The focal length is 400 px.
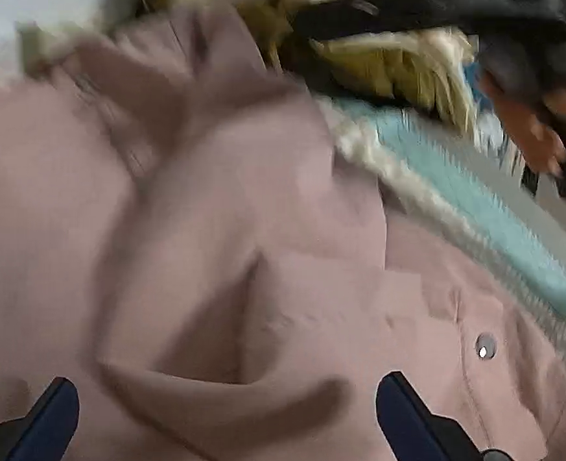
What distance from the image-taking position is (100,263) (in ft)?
0.535

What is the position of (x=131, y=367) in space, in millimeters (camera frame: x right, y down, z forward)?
(-57, 52, 138)

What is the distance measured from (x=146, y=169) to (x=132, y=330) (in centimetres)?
10.0

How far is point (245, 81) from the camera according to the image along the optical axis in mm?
251

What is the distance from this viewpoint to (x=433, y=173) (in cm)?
38.0

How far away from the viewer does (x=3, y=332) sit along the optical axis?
4.85 inches

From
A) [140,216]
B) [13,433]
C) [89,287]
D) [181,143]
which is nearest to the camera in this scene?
[13,433]

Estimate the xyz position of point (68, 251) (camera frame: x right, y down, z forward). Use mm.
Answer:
(-95, 8, 160)

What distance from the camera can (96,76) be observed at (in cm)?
24.4

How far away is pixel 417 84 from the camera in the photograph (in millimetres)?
396

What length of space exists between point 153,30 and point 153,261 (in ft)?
0.577

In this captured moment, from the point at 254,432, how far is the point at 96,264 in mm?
98

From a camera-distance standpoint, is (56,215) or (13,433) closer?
(13,433)

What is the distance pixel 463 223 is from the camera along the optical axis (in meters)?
0.314

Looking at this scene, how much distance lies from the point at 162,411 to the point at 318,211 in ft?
0.473

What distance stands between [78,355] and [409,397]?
11.7 centimetres

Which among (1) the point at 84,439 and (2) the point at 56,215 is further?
(2) the point at 56,215

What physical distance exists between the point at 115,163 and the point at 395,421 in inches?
7.49

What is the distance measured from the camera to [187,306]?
0.166 m

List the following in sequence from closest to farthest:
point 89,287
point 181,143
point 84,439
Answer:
point 84,439
point 89,287
point 181,143

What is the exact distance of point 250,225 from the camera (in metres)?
0.204

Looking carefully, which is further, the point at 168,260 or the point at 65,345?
the point at 168,260

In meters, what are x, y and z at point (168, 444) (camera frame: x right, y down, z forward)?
(-0.040, 0.077, 0.125)
